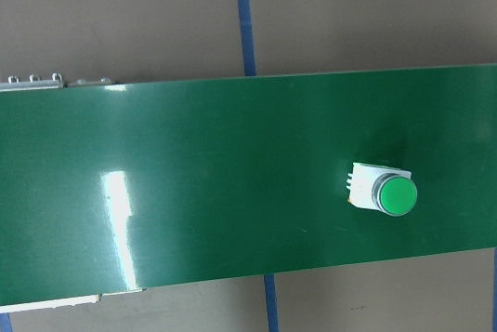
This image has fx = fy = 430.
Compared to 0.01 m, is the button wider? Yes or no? Yes
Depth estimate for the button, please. 0.299 m
